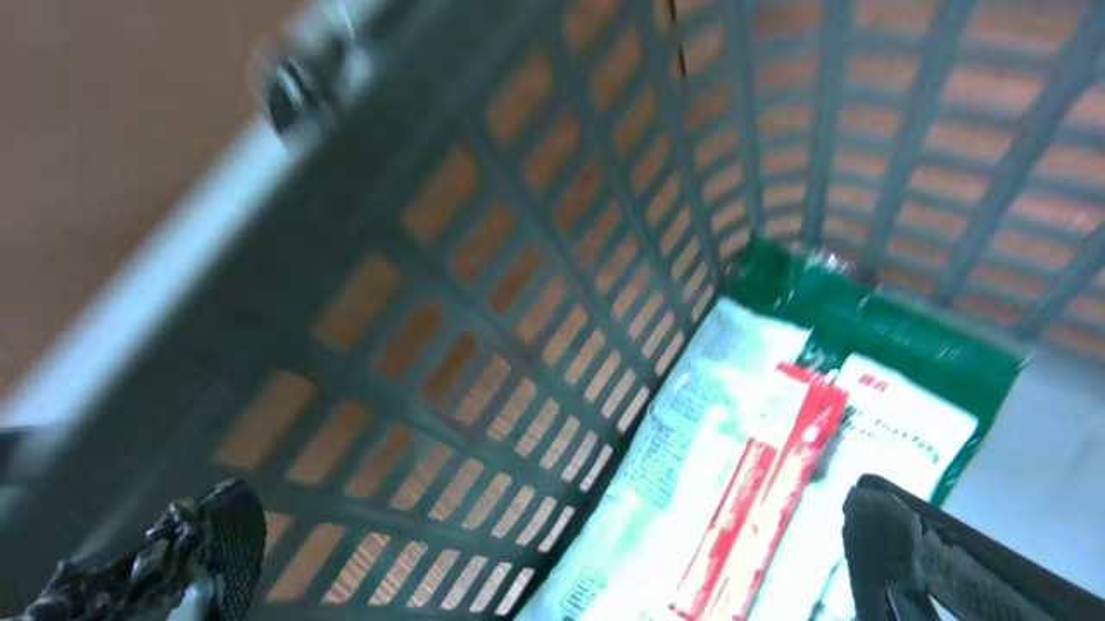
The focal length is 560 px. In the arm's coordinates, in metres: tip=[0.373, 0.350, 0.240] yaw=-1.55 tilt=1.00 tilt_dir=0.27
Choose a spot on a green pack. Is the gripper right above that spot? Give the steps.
Green pack: pixel (898, 345)
Spot straight below the gripper: (695, 575)
Error right in the image ~ 0.106 m
Error up in the image ~ 0.102 m
Image right, in the arm's axes = (cos(yaw), sin(yaw)) = (cos(-1.55), sin(-1.55)) = (0.021, -1.000)
Image up, in the arm's axes = (-sin(yaw), cos(yaw)) = (1.000, 0.021)
Move = error right * image right + error up * image up = 0.106 * (0.021, -1.000) + 0.102 * (1.000, 0.021) = (0.104, -0.104) m
Goal = tip + move = (0.373, 0.350) + (0.104, -0.104) = (0.477, 0.246) m
Length of the move = sqrt(0.104**2 + (-0.104)**2) = 0.147 m
Lined up (within 0.02 m)? 0.147 >= 0.02, so no
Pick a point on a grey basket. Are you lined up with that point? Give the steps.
Grey basket: pixel (517, 295)
Spot straight below the gripper: (695, 575)
Error right in the image ~ -0.033 m
Error up in the image ~ 0.078 m
Image right, in the arm's axes = (cos(yaw), sin(yaw)) = (cos(-1.55), sin(-1.55)) = (0.021, -1.000)
Image up, in the arm's axes = (-sin(yaw), cos(yaw)) = (1.000, 0.021)
Move = error right * image right + error up * image up = -0.033 * (0.021, -1.000) + 0.078 * (1.000, 0.021) = (0.077, 0.035) m
Goal = tip + move = (0.373, 0.350) + (0.077, 0.035) = (0.450, 0.385) m
Length of the move = sqrt(0.077**2 + 0.035**2) = 0.085 m
Lined up (within 0.02 m)? 0.085 >= 0.02, so no
